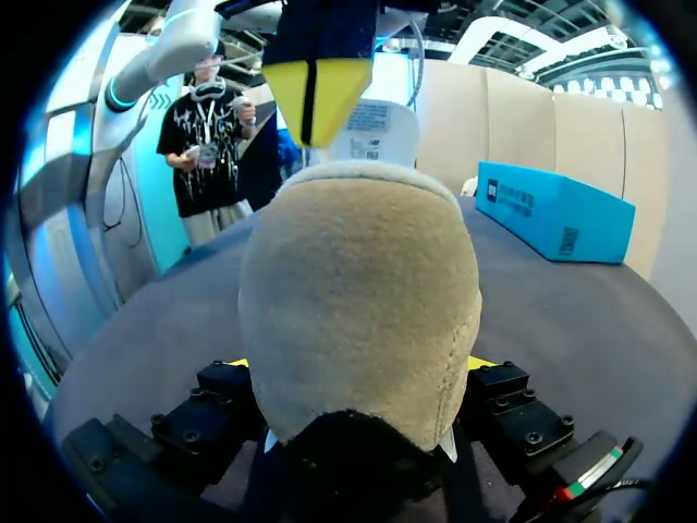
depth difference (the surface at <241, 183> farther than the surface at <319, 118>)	0.938 m.
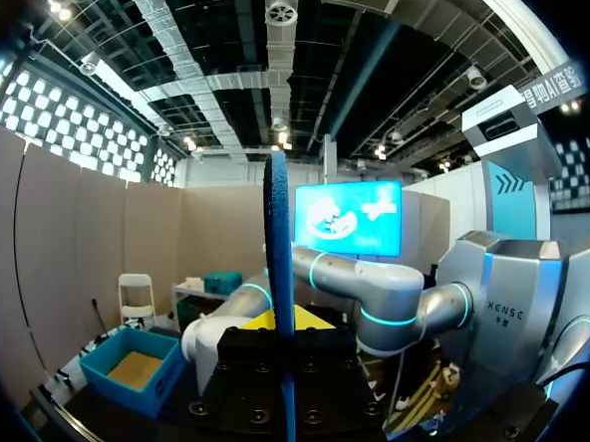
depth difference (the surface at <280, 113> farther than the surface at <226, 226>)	2.731 m.
